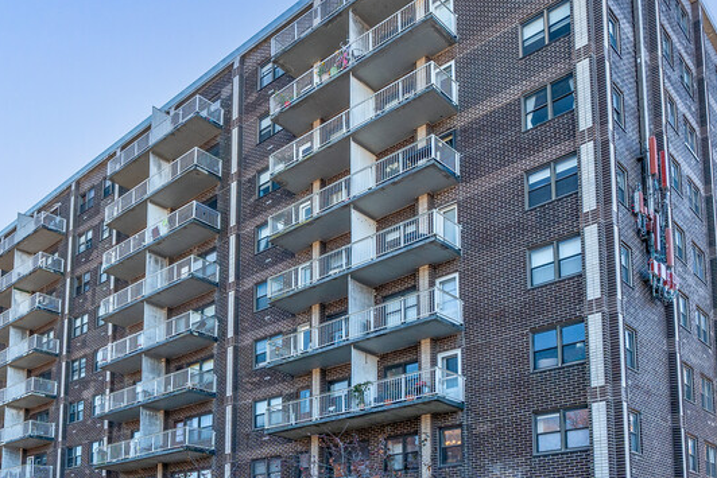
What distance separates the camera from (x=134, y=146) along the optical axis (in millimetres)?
51114

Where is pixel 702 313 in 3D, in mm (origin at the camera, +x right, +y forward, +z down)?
(12062, 36927, 2637)

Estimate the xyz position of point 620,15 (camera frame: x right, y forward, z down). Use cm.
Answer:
(833, 3314, -722)

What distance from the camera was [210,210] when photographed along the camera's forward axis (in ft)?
142

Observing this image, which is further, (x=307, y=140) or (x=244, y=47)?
(x=244, y=47)

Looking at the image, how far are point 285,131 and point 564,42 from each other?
13.4 metres

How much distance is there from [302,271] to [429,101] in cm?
790

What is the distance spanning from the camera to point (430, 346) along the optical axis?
31.8 metres

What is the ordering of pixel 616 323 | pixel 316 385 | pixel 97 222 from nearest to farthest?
pixel 616 323
pixel 316 385
pixel 97 222

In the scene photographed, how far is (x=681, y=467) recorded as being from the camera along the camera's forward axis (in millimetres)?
31034

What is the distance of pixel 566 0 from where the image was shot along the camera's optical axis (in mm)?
31401

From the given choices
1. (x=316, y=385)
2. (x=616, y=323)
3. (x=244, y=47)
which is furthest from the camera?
(x=244, y=47)

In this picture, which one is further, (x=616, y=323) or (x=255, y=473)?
(x=255, y=473)

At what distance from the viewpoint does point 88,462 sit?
162 feet

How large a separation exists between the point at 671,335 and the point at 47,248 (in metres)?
39.9

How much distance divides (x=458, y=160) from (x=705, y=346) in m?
11.4

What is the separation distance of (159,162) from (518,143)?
22172 mm

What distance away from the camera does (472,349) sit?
30773 millimetres

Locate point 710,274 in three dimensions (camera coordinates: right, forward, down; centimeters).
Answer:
(1295, 3877, 131)

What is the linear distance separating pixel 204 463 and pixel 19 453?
21.5 metres

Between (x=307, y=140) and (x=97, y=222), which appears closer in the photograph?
(x=307, y=140)

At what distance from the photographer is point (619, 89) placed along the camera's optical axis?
31818 mm

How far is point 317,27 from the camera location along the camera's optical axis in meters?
37.7
